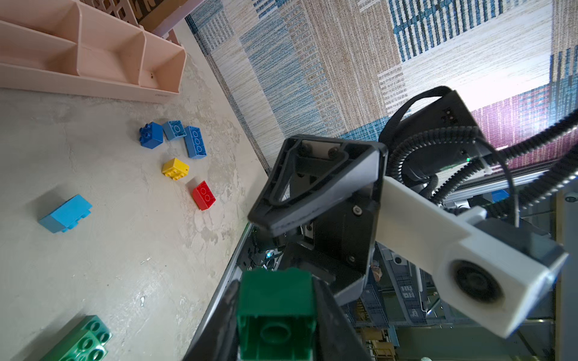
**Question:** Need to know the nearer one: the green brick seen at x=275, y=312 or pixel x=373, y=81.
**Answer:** green brick seen at x=275, y=312

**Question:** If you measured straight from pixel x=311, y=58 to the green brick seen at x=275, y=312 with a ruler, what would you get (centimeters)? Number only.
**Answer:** 64.7

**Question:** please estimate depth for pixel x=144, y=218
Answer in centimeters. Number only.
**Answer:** 31.5

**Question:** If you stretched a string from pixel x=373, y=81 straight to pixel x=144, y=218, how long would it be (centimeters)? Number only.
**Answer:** 62.9

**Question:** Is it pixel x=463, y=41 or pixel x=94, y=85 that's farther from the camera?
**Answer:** pixel x=463, y=41

